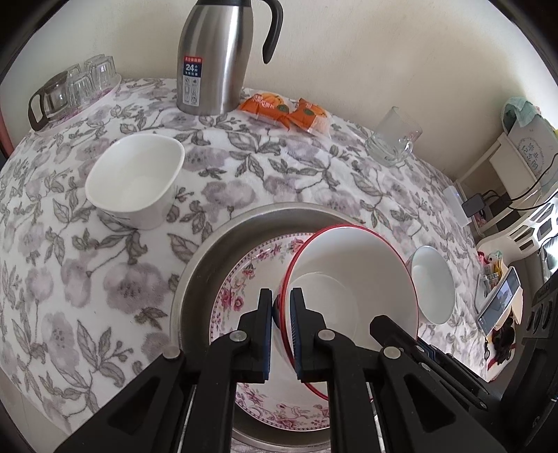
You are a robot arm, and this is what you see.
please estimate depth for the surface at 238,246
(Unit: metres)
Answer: ~0.181 m
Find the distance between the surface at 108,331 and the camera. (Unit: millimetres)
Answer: ~155 mm
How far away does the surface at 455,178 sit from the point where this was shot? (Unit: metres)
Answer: ~0.553 m
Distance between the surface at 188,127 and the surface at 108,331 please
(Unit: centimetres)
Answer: ~32.0 cm
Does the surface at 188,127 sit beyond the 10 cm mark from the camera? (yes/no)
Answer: yes
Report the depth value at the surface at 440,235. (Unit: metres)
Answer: ~0.360 m
